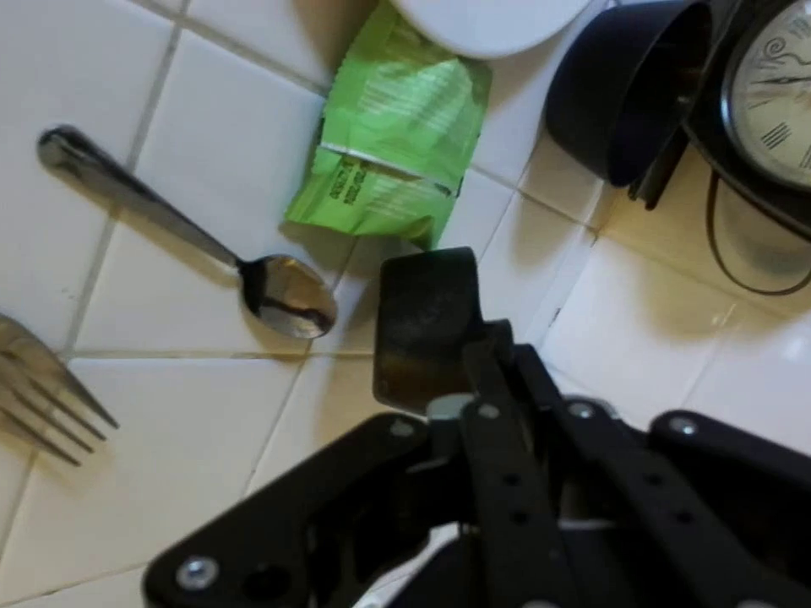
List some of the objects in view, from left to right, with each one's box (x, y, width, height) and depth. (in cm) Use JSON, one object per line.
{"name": "metal spoon", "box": [37, 125, 300, 214], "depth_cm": 24.9}
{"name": "green snack packet", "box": [286, 1, 205, 247], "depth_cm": 23.2}

